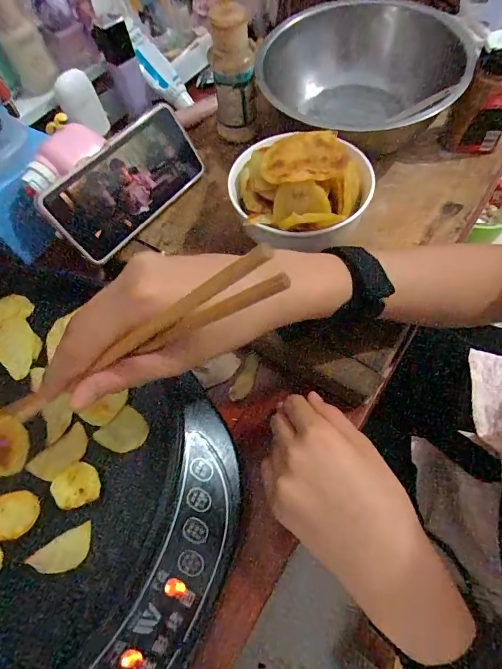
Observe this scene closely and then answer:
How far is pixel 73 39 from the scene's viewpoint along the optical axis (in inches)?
17.65

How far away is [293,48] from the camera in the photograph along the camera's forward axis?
17.18 inches

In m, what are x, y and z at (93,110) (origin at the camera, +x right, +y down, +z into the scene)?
(-0.197, -0.281, 0.479)

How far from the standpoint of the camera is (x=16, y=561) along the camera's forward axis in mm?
266

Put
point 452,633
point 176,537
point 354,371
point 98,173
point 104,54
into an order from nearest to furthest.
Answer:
point 452,633
point 176,537
point 354,371
point 98,173
point 104,54

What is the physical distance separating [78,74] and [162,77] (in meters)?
0.12

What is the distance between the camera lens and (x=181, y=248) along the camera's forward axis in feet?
1.31

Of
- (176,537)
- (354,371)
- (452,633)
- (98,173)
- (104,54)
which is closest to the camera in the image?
(452,633)

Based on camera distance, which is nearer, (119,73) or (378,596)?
(378,596)

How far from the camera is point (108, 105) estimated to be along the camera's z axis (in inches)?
20.12

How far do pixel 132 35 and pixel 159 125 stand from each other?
0.792 feet

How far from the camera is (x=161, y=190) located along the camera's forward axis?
1.327ft

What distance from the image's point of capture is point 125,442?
29.7 cm

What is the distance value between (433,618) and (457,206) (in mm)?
348

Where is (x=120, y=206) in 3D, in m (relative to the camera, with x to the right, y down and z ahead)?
(-0.129, -0.127, 0.383)

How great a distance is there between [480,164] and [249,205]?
281 mm

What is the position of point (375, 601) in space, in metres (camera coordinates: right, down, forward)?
(0.069, 0.148, 0.217)

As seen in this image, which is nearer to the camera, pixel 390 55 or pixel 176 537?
pixel 176 537

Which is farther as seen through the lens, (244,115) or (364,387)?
(244,115)

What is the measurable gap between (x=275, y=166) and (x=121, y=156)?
160 mm

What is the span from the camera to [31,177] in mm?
364

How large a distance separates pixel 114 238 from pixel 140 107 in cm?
25.0

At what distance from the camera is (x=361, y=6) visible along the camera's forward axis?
42.4 centimetres
